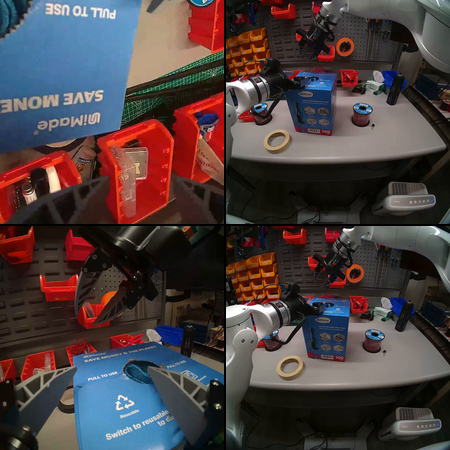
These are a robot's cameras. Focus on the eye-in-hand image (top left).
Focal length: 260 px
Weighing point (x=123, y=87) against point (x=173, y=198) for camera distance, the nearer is point (x=123, y=87).
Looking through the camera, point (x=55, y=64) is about 14 cm away.
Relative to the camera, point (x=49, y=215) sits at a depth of 9 cm.
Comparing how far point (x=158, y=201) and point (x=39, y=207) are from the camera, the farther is point (x=158, y=201).
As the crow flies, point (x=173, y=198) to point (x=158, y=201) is 3 cm.
